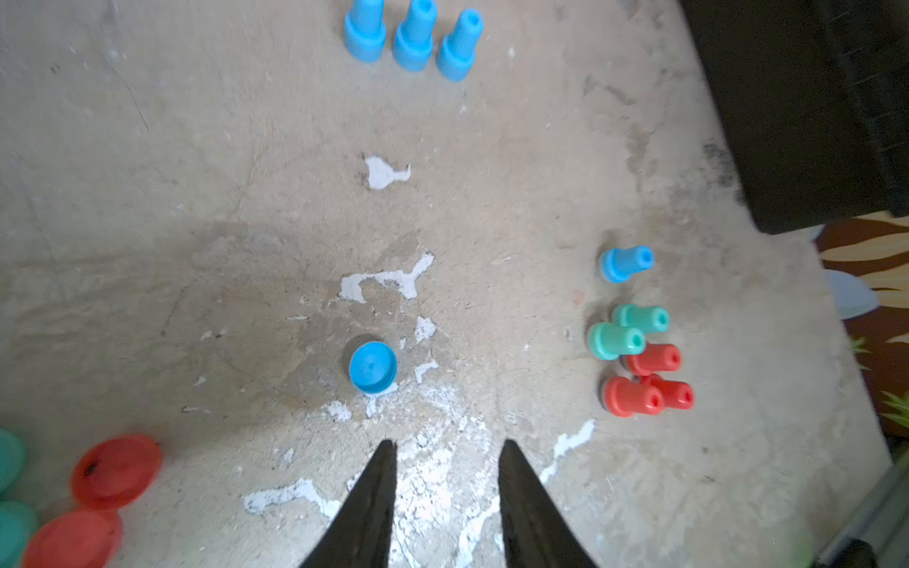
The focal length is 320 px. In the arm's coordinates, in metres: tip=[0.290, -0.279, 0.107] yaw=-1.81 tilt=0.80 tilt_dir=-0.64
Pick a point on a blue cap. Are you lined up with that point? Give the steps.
Blue cap: pixel (373, 368)
Going straight down, the gripper lands at: (388, 417)
Offset right in the picture ~ -0.010 m
Offset up in the picture ~ 0.025 m
Picture right, in the arm's axes = (cos(yaw), sin(yaw)) = (cos(-1.81), sin(-1.81)) = (-0.237, -0.972)
Picture up, in the arm's axes = (-sin(yaw), cos(yaw)) = (0.972, -0.237)
Move = offset right * picture right + offset up * picture up = -0.010 * (-0.237, -0.972) + 0.025 * (0.972, -0.237) = (0.027, 0.004) m
Target = tip + move = (0.290, -0.279) + (0.027, 0.004) = (0.317, -0.275) m
Length of the move = sqrt(0.027**2 + 0.004**2) = 0.027 m
Lined up (within 0.02 m)? 0.027 >= 0.02, so no
